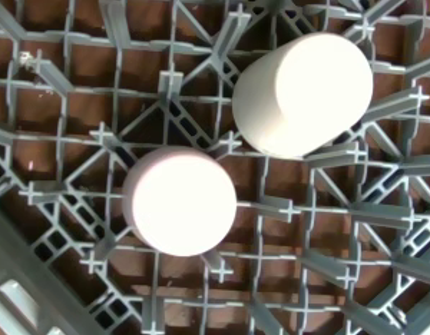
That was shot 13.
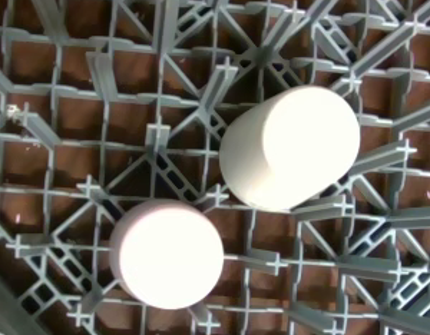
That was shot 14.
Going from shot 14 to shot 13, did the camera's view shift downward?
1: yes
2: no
1

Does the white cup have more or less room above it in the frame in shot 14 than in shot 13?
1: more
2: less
1

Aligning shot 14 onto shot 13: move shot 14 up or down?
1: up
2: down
1

